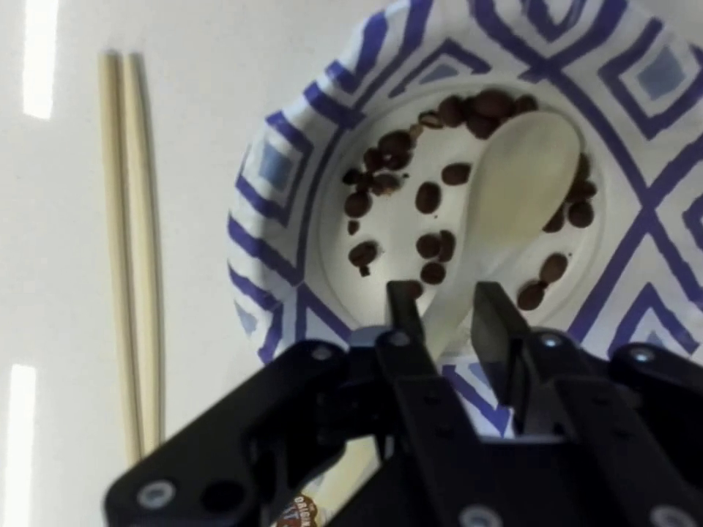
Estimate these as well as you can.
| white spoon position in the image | (515, 184) |
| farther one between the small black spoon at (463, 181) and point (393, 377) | not visible |
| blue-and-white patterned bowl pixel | (281, 168) |
